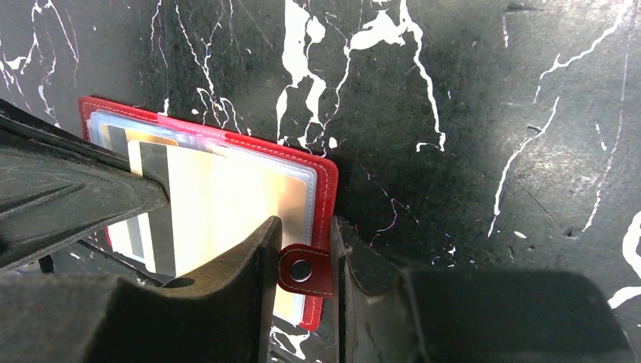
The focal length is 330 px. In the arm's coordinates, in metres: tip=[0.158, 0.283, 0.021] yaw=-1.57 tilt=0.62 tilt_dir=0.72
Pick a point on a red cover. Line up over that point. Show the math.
Red cover: at (90, 103)
Going straight down, the gripper lands at: (303, 223)
Error right in the image ≈ -0.135 m
Error up in the image ≈ 0.044 m
Image right, in the arm's axes = (cos(yaw), sin(yaw)) = (cos(-1.57), sin(-1.57)) = (0.001, -1.000)
Image up, in the arm's axes = (-sin(yaw), cos(yaw)) = (1.000, 0.001)
Move = error right · image right + error up · image up = -0.135 · (0.001, -1.000) + 0.044 · (1.000, 0.001) = (0.044, 0.135) m
Target = tip + move = (0.158, 0.283) + (0.044, 0.135) = (0.202, 0.418) m
Length of the move = √(0.044² + 0.135²) = 0.142 m
Already lined up (within 0.02 m)? 0.142 ≥ 0.02, so no
